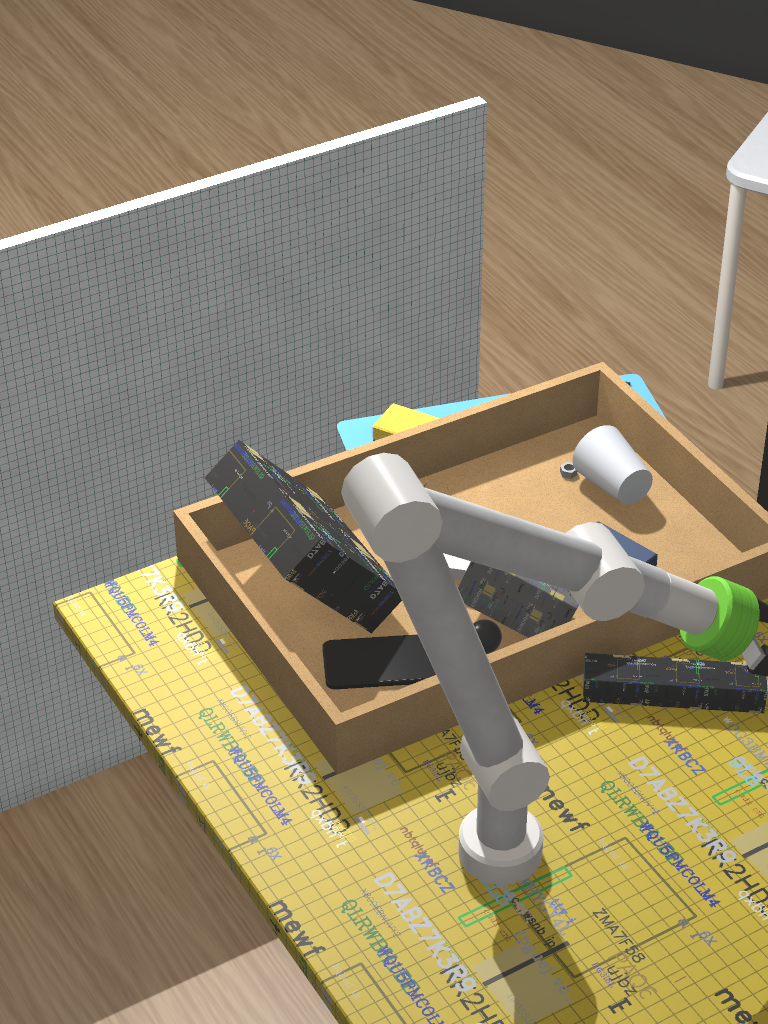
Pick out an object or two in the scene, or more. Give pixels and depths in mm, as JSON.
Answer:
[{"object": "ball", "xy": [488, 634], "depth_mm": 2380}, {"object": "phone", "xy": [375, 662], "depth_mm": 2384}]

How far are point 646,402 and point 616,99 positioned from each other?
2.284m

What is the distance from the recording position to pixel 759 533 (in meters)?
2.488

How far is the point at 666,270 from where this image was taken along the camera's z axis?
424.9cm

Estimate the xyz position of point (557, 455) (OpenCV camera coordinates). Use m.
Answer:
(0.218, -0.071, 2.682)

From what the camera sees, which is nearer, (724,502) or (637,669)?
(637,669)

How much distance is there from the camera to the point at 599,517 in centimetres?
258.8

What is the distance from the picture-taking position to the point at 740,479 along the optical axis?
12.271 feet

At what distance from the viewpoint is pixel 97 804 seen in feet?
10.366

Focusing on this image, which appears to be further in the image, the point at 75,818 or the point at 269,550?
the point at 75,818

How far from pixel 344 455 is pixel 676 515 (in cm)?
40.9

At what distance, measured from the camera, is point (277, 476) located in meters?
2.429

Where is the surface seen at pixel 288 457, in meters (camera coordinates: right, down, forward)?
(-0.136, -0.078, 3.047)

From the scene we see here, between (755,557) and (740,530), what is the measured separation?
0.347 feet

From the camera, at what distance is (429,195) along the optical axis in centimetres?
290.7

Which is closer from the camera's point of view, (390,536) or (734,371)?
(390,536)

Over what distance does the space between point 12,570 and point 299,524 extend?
0.703 meters

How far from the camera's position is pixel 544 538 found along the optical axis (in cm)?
194.6
